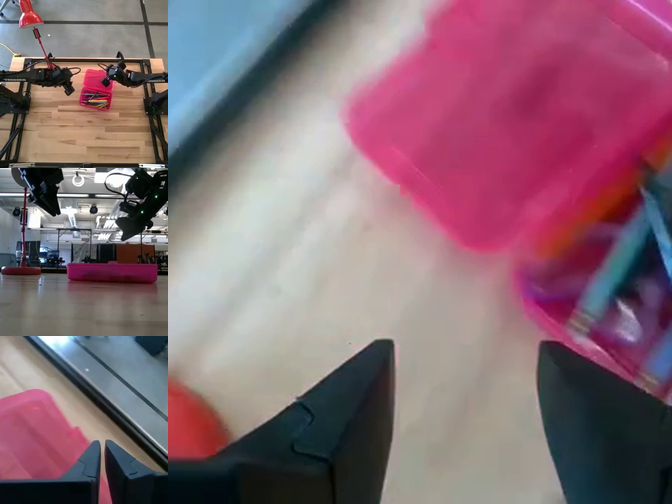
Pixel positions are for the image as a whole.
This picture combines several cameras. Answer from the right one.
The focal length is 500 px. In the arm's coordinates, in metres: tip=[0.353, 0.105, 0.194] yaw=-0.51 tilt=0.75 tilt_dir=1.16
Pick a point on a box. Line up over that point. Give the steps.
Box: pixel (633, 261)
Where the gripper would land: (477, 443)
Gap right in the picture ≈ 0.096 m
Gap up in the picture ≈ 0.101 m
Picture right, in the arm's axes = (cos(yaw), sin(yaw)) = (cos(-0.51), sin(-0.51)) = (0.873, -0.488)
Picture up, in the arm's axes = (-sin(yaw), cos(yaw)) = (0.488, 0.873)
Move = gap right × picture right + gap up × picture up = 0.096 × (0.873, -0.488) + 0.101 × (0.488, 0.873) = (0.133, 0.041) m
Target = tip + move = (0.353, 0.105) + (0.133, 0.041) = (0.486, 0.146) m
Distance to move = √(0.133² + 0.041²) = 0.139 m
Already lined up (within 0.02 m)? 0.139 ≥ 0.02, so no
